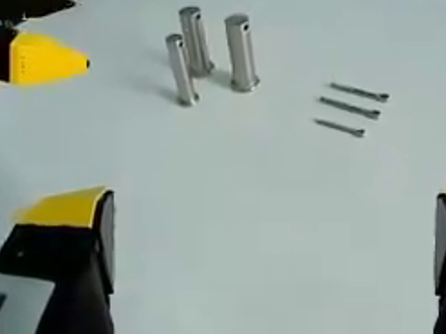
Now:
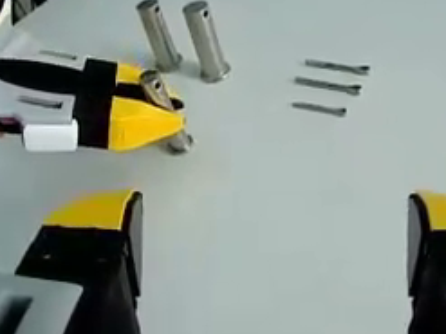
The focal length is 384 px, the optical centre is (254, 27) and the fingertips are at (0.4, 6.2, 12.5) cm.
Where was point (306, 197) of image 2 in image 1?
[323, 206]
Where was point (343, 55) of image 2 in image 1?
[365, 82]
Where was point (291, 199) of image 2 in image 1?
[309, 207]
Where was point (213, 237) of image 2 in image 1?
[233, 237]
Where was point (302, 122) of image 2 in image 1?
[325, 139]
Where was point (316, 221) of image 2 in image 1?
[331, 228]
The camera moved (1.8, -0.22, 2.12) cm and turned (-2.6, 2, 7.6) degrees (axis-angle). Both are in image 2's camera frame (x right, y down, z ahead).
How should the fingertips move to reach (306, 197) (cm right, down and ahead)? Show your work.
Match in image 1: (323, 206)
Lens distortion: too large to triangulate
Depth: about 19.8 cm
Right of the camera: about 2.9 cm
Down from the camera: about 9.5 cm
Offset = (right, down, depth) - fingertips = (2.9, 9.5, 19.8) - (0.4, 6.2, 12.5) = (2.5, 3.3, 7.3) cm
Between the fingers? no
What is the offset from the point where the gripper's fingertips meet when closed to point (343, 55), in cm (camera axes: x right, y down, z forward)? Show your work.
Match in image 1: (365, 82)
Lens distortion: too large to triangulate
Depth: about 30.4 cm
Right of the camera: about 7.2 cm
Down from the camera: about 2.2 cm
Offset = (right, down, depth) - fingertips = (7.2, 2.2, 30.4) - (0.4, 6.2, 12.5) = (6.8, -4.0, 17.9) cm
Between the fingers? no
